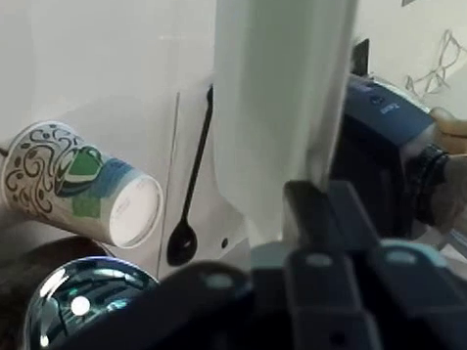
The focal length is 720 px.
Jaw opening for the patterned paper cup at pixel column 68, row 184?
A. 187 mm B. 68 mm C. 133 mm D. 95 mm
B. 68 mm
I need the length of the patterned paper cup at pixel column 68, row 184.
A. 135 mm B. 280 mm
A. 135 mm
